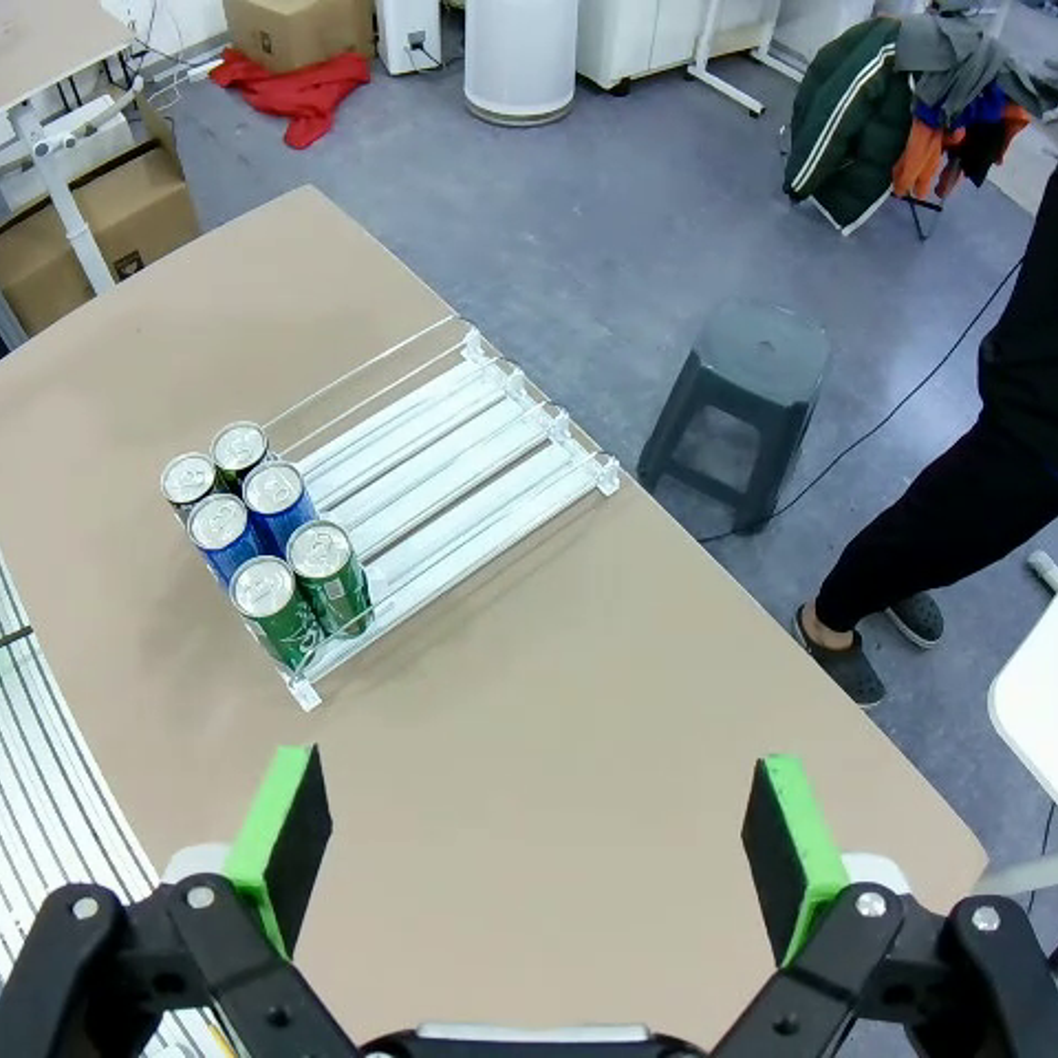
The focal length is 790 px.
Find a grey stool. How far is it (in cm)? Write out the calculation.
Location: (750, 375)
Opposite edges: (675, 379), (802, 440)
Size in pixels = sqrt((802 - 675)**2 + (440 - 379)**2) = 141 px
True size ~ 28.9 cm
Distance from the camera = focal length * true size / size in pixels = 790 * 28.9 / 141 = 161.9 cm
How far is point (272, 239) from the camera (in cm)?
97.8
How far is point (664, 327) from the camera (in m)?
2.080
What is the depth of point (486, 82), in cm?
234.8
